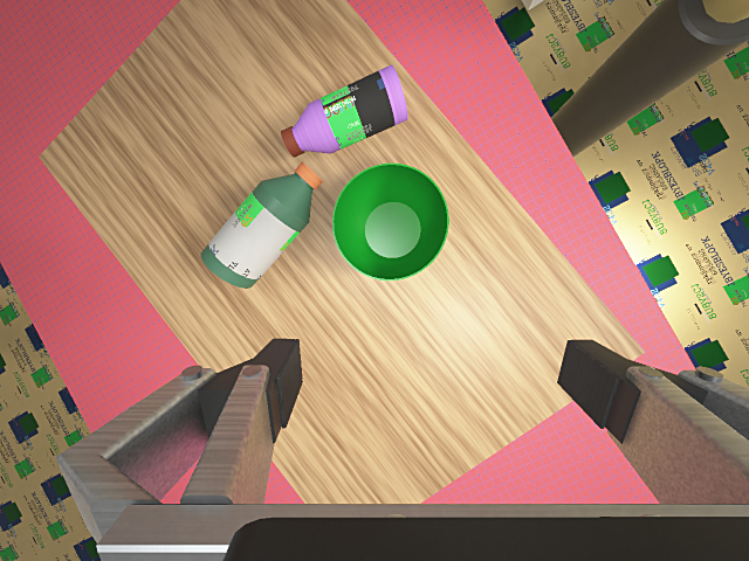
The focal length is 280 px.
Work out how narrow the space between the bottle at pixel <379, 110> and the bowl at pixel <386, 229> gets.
5 cm
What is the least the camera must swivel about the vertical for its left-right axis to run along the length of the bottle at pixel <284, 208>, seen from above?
46°
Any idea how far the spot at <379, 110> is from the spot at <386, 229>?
12 cm
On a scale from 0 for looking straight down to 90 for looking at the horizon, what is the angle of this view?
7°
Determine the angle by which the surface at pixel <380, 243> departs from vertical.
90°
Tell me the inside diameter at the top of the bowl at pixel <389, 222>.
11 cm
